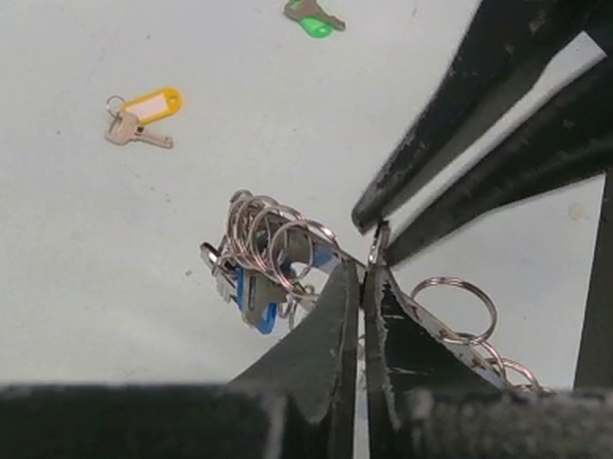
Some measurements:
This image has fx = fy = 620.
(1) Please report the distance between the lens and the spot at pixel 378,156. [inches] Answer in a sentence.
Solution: The spot at pixel 378,156 is at a depth of 17.0 inches.
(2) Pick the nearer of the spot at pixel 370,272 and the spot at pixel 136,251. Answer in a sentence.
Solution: Of the spot at pixel 136,251 and the spot at pixel 370,272, the one nearer the lens is the spot at pixel 370,272.
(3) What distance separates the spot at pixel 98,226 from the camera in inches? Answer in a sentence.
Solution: The scene depth at the spot at pixel 98,226 is 17.3 inches.
